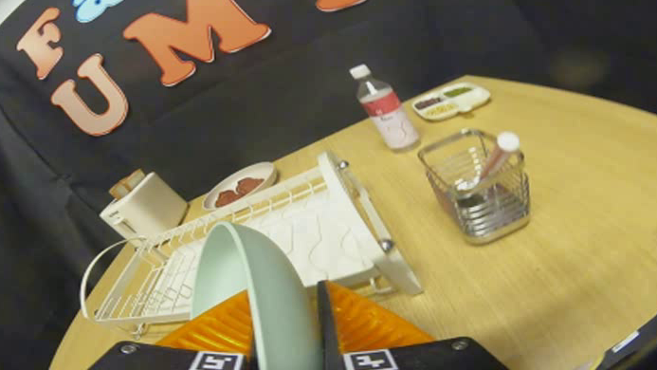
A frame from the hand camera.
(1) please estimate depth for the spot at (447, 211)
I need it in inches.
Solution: 11.4
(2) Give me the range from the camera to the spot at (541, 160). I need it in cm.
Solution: 31.5
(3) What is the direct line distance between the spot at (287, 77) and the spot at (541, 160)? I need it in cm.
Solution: 61.0
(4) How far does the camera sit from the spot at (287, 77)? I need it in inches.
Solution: 28.5
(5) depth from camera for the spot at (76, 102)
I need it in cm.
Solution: 68.8
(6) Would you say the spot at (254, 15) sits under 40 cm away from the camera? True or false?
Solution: False.
